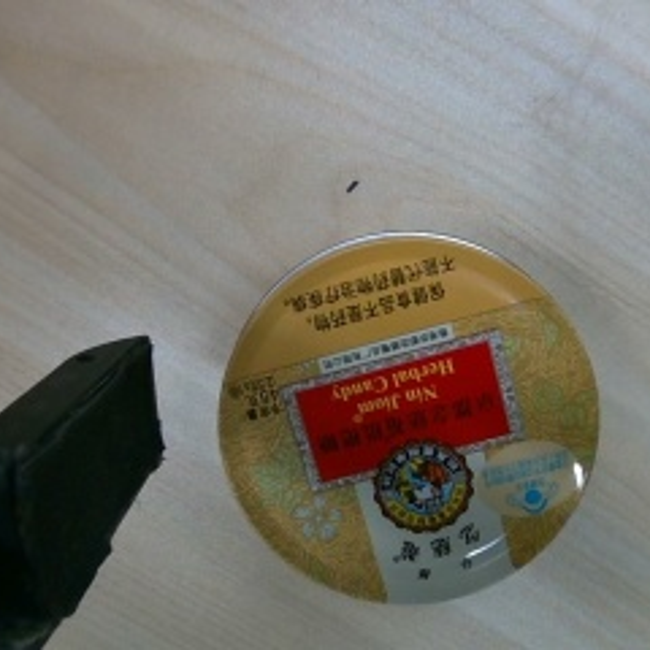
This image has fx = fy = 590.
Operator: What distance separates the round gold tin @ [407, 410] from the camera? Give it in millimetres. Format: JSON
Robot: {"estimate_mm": 107}
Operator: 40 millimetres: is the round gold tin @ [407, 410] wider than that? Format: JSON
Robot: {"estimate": true}
